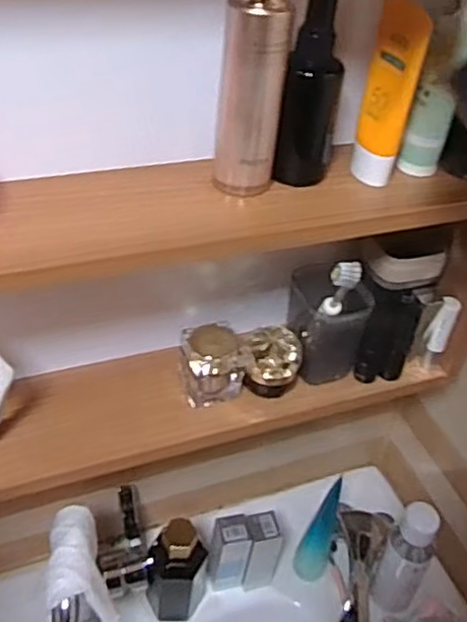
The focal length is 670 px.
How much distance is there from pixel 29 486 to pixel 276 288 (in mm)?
271

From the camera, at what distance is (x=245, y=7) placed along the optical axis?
0.391 m

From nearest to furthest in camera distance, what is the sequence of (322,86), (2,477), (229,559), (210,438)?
(322,86) → (2,477) → (210,438) → (229,559)

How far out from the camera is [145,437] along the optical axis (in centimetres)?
58.1

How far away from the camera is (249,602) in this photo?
802mm

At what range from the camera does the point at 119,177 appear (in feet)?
1.505

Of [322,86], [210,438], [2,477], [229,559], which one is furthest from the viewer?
[229,559]

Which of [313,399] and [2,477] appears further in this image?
[313,399]

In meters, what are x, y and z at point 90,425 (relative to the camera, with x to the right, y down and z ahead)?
(-0.121, 0.096, 0.576)

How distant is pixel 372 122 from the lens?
0.476 metres

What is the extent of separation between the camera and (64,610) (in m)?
0.576

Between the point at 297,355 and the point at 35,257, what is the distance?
24.0 cm

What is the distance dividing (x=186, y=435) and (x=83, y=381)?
0.334ft

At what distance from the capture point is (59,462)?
551 mm

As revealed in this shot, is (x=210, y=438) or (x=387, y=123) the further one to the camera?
(x=210, y=438)

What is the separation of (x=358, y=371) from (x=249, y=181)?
245 millimetres

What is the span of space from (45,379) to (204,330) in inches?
5.70

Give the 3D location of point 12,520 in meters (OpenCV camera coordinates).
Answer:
(-0.247, 0.232, 0.768)

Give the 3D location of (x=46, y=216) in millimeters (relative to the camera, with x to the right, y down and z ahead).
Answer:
(-125, -63, 439)

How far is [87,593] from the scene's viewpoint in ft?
1.932

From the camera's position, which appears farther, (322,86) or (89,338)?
(89,338)

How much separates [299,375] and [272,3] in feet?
1.087

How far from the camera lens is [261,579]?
0.829 m
